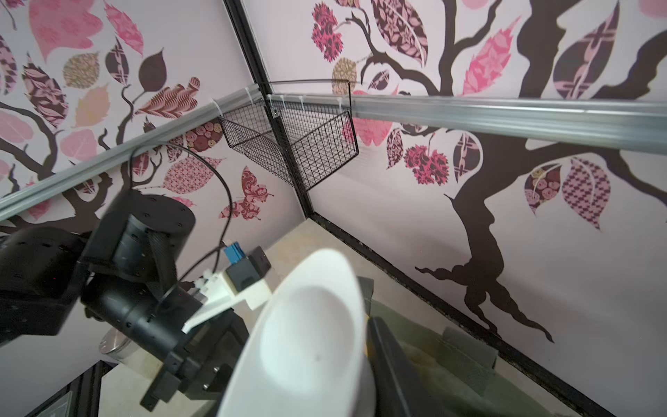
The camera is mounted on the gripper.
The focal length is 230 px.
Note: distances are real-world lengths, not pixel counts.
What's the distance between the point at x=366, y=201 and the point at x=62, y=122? 670 mm
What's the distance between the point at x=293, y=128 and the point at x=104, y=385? 795 mm
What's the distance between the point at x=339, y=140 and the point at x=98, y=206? 582 mm
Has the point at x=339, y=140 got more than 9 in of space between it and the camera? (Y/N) Y
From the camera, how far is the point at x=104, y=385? 594 mm
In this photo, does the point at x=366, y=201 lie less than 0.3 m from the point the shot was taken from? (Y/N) N
